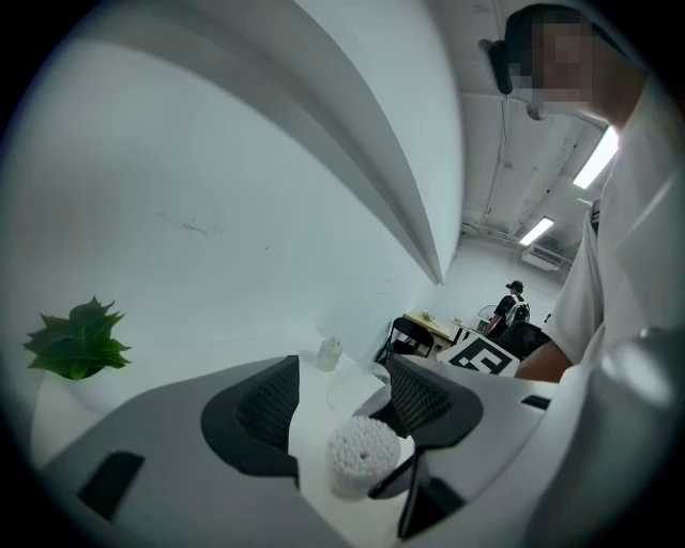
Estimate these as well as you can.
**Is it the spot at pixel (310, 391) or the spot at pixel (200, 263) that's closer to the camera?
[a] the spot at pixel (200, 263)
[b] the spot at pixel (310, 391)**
[a]

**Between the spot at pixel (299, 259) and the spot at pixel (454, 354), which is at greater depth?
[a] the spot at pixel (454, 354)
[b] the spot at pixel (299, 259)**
[b]

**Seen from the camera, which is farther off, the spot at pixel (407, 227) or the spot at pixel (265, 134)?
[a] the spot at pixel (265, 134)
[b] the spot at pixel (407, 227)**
[b]

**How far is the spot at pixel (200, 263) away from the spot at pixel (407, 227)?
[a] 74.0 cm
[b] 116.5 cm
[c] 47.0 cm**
[b]

